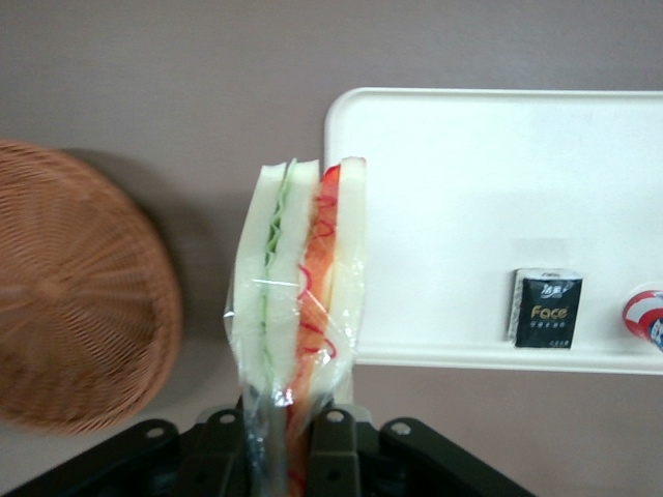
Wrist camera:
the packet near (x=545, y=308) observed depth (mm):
373
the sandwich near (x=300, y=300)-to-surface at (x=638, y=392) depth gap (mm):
280
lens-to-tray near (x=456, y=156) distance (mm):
367
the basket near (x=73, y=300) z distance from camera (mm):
415
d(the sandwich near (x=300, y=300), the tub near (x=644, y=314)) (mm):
394
